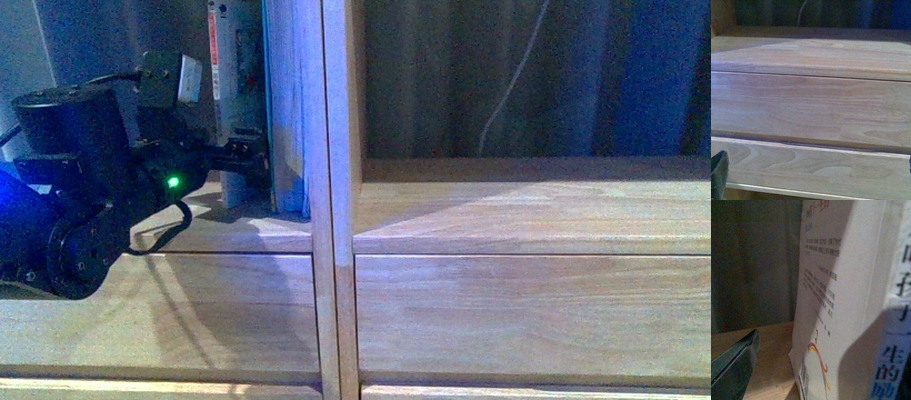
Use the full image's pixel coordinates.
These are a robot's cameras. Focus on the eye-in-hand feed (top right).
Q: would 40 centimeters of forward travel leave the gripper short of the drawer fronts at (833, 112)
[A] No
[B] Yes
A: A
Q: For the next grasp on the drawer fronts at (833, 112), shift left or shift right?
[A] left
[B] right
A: B
